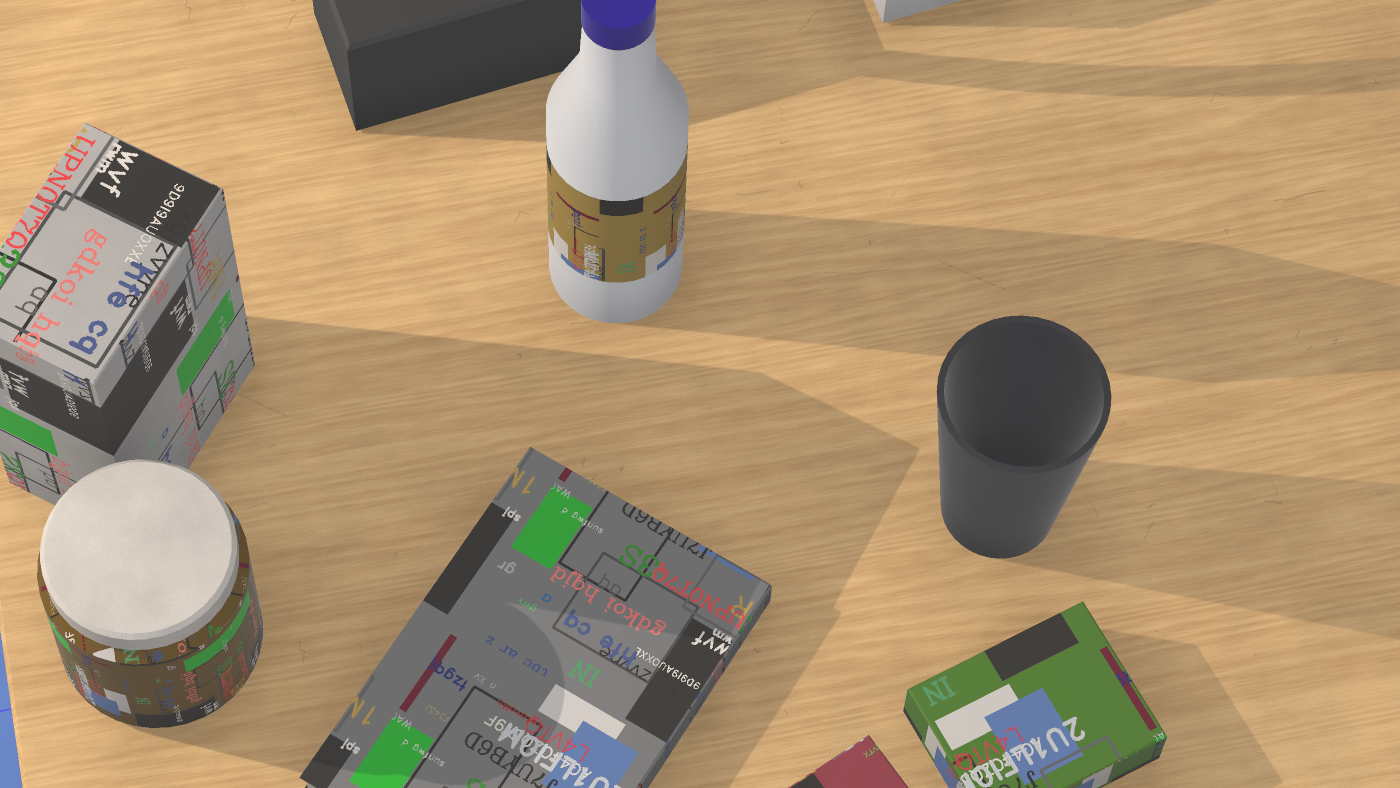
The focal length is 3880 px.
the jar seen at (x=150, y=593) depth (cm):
157
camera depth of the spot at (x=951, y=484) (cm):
164
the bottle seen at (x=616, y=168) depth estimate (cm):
161
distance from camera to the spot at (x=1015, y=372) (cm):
165
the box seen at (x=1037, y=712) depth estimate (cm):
163
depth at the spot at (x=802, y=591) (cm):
168
